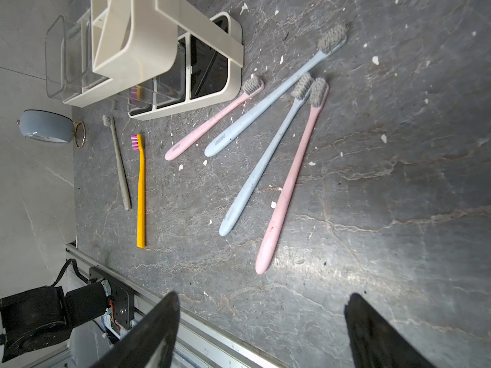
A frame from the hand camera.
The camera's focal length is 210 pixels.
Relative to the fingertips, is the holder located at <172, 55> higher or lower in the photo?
higher

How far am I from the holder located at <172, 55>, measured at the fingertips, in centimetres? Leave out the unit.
17.9

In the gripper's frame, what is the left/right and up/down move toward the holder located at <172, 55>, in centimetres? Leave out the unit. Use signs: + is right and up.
-7.6, 9.9

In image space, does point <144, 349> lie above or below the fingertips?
below

